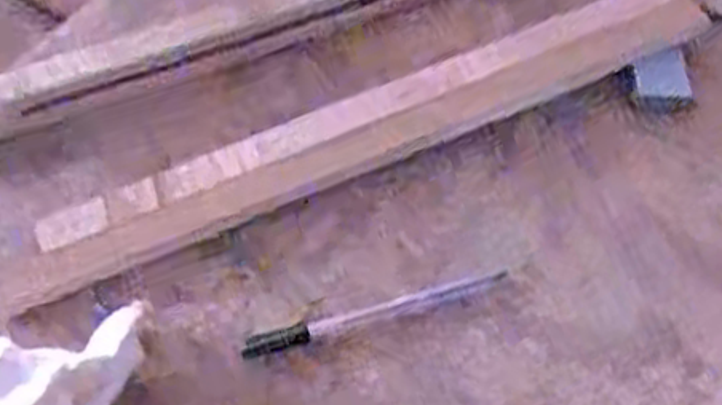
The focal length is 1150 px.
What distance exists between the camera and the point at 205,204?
0.701 metres

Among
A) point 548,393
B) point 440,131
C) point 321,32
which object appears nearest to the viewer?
point 548,393

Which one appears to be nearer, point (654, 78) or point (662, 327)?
point (662, 327)

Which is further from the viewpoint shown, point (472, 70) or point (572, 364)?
point (472, 70)

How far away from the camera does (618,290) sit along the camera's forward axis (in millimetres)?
660

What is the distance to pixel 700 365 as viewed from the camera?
0.633 m

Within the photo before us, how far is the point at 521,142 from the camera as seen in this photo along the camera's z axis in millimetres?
720

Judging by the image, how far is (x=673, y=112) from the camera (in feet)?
2.459

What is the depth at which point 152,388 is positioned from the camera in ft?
2.043

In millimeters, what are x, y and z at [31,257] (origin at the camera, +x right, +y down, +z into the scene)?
(-193, 32, 683)

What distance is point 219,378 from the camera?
24.87 inches

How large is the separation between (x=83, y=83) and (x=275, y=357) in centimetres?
24.1

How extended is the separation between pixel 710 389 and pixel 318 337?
21.9 centimetres

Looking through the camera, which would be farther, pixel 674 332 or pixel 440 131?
pixel 440 131

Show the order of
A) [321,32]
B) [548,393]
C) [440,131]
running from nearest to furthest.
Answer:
[548,393] < [440,131] < [321,32]

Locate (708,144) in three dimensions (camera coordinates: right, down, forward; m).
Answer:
(0.227, -0.038, 0.739)

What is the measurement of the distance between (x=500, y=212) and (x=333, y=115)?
12.6 cm

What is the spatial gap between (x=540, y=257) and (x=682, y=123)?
0.513ft

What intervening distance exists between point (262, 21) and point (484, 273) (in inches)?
9.94

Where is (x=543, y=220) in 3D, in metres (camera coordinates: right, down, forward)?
(0.110, 0.011, 0.684)

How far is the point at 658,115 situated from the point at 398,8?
0.660ft

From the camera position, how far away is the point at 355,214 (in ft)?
2.271

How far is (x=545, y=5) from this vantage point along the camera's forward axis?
2.652ft
